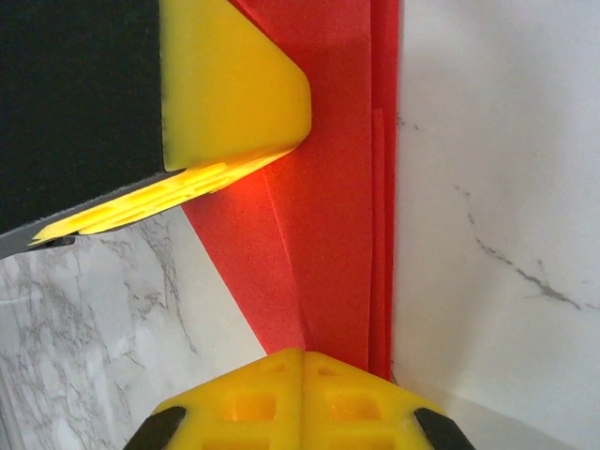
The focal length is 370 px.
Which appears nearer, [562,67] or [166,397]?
[562,67]

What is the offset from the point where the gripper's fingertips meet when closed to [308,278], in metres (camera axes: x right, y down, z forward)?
(0.002, -0.023, 0.000)

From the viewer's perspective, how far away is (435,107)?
0.242ft

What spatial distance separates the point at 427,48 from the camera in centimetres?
7.4

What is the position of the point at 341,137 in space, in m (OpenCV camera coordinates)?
(0.010, -0.021, 0.085)

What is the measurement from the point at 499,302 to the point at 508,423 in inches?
0.88

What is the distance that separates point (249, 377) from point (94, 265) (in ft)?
0.440

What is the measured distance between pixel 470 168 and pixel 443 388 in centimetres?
4.4

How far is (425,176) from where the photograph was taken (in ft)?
0.248

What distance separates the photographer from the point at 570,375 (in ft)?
0.202

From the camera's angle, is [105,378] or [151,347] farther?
[105,378]

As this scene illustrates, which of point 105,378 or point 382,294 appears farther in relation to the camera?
point 105,378

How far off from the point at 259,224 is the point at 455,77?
5.9 cm

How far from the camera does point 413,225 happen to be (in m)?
0.077

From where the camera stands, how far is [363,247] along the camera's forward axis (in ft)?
0.276

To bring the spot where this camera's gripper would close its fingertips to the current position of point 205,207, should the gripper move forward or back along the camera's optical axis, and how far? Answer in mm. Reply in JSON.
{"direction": "forward", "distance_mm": 25}

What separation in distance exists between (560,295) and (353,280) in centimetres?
4.0

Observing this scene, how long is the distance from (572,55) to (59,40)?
0.081m

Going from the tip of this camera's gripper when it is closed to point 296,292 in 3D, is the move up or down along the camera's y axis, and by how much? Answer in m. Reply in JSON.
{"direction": "up", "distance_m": 0.019}

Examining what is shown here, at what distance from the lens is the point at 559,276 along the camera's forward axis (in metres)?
0.062

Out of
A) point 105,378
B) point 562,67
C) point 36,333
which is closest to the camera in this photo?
point 562,67

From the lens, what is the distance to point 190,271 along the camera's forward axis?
0.127 m

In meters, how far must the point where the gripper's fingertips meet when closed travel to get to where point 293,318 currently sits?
0.013

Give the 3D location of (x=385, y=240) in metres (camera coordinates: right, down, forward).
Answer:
(0.019, 0.003, 0.081)

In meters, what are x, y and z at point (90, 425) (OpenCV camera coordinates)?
(-0.106, 0.100, 0.185)

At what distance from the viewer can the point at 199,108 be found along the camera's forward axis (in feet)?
0.202

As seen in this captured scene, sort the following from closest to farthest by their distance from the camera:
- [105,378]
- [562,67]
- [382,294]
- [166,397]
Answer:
[562,67] < [382,294] < [166,397] < [105,378]
